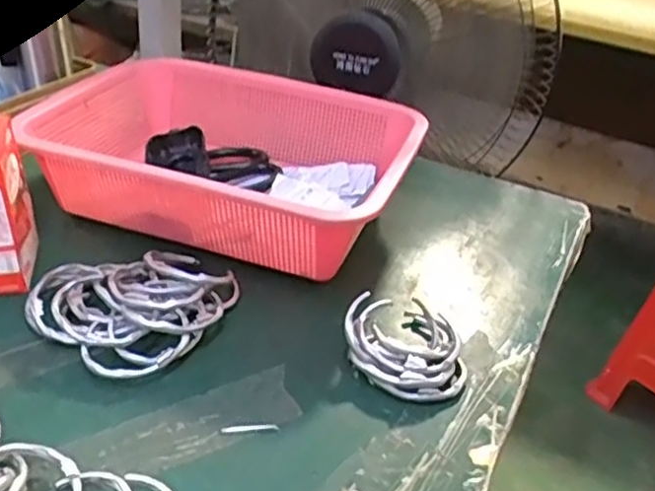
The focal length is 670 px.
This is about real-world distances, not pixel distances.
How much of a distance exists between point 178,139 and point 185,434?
0.965 ft

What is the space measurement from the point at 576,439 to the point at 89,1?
170.5 centimetres

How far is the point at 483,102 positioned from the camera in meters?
0.72

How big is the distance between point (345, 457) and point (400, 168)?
0.22 m

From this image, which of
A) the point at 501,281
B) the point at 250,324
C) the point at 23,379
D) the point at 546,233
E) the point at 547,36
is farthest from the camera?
the point at 547,36

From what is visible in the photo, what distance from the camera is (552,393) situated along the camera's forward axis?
1410mm

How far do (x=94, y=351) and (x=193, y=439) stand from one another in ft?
0.30

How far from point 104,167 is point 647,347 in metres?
1.18

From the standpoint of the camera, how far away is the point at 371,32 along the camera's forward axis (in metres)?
0.66

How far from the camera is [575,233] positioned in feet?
1.95

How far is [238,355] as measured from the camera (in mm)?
442

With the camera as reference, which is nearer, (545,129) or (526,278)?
(526,278)

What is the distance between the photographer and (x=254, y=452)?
37.4 cm

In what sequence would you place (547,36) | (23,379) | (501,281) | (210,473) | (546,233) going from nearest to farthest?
(210,473)
(23,379)
(501,281)
(546,233)
(547,36)

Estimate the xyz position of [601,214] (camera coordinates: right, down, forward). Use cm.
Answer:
(82.3, -9.3, 200.5)

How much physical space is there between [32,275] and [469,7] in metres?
0.48

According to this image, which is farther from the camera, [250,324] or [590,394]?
[590,394]

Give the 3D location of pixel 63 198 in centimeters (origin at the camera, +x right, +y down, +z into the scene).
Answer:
(-21.1, -3.8, 53.6)

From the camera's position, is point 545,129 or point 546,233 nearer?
point 546,233

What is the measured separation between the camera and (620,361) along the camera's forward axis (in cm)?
136.7

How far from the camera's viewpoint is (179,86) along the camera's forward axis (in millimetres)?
656

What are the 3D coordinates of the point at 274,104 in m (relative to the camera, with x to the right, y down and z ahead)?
(-0.051, -0.136, 0.640)

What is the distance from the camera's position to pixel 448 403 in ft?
1.35
